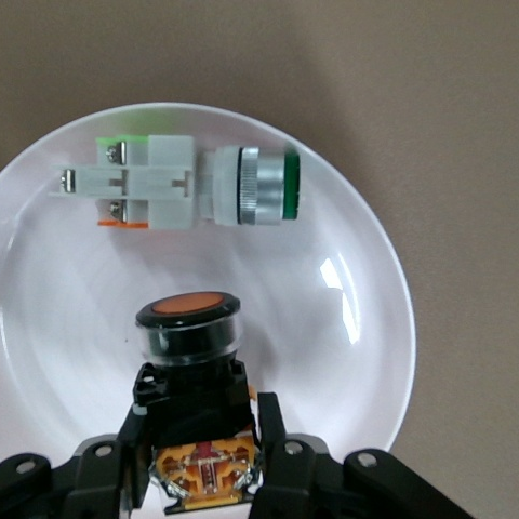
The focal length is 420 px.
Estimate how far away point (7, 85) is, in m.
0.168
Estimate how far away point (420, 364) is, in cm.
17.2
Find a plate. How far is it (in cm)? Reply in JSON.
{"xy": [49, 287], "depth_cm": 17.8}
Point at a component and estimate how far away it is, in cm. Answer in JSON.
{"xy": [154, 183], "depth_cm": 13.3}
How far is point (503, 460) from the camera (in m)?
0.175
